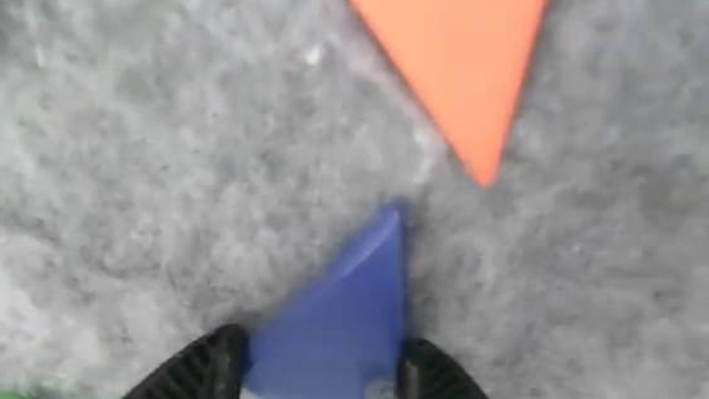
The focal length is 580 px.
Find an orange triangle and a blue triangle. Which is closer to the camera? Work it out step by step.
Orange triangle: at (456, 26), depth ~ 9.2 cm
Blue triangle: at (340, 334), depth ~ 11.9 cm
Comparison: 9.2 < 11.9
Closer: orange triangle
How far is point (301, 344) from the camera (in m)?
0.121
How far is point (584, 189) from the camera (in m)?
0.108
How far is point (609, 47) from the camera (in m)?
0.097
